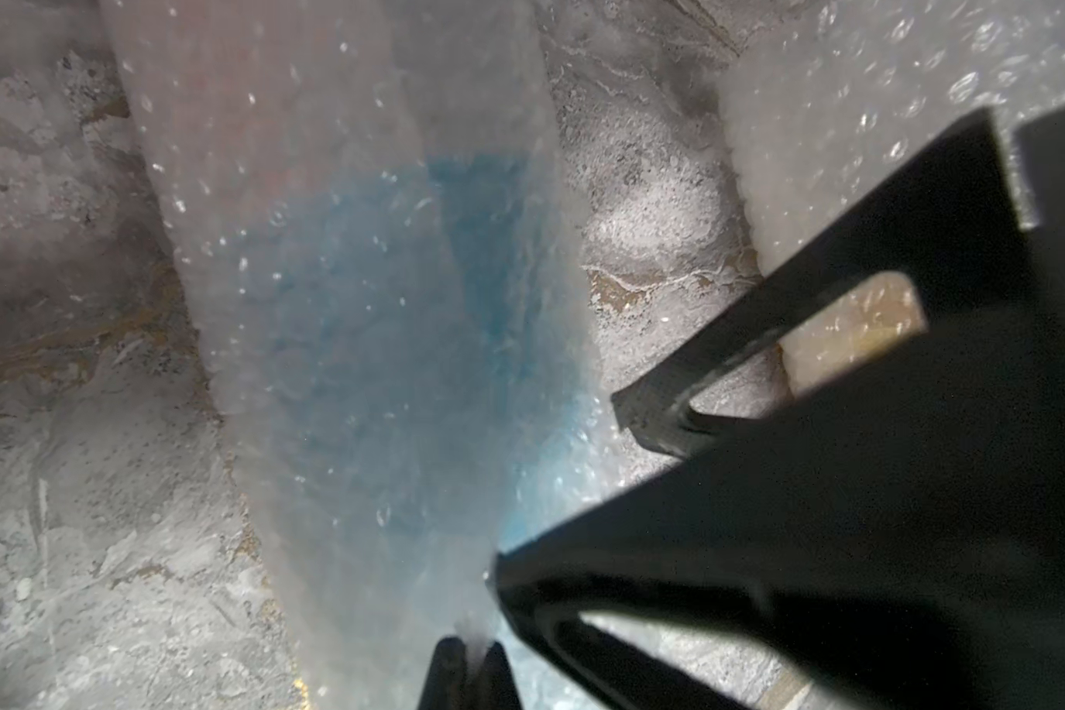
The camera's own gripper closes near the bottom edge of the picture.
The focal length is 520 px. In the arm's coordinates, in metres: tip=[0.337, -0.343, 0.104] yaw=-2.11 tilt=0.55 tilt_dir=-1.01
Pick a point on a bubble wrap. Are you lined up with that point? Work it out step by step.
Bubble wrap: pixel (970, 29)
Where the gripper would land: (409, 543)
Offset right in the image ≈ 0.130 m
Offset up in the image ≈ 0.134 m
Image right, in the arm's axes = (cos(yaw), sin(yaw)) = (cos(-2.11), sin(-2.11)) = (-0.513, -0.858)
Image up, in the arm's axes = (-sin(yaw), cos(yaw)) = (0.858, -0.513)
Move = offset right × image right + offset up × image up = 0.130 × (-0.513, -0.858) + 0.134 × (0.858, -0.513) = (0.048, -0.180) m
Goal = tip + move = (0.337, -0.343) + (0.048, -0.180) = (0.385, -0.523) m
Distance to move = √(0.048² + (-0.180)²) = 0.186 m
Lined up (within 0.02 m)? 0.186 ≥ 0.02, so no
